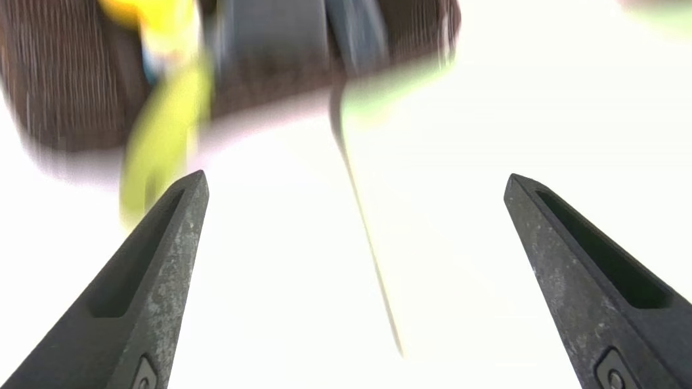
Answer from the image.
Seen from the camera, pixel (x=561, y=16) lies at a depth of 0.389 m.
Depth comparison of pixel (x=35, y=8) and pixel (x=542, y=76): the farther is pixel (x=542, y=76).
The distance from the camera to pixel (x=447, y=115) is 0.373 m.
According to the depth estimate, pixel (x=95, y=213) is 0.352 m from the camera.
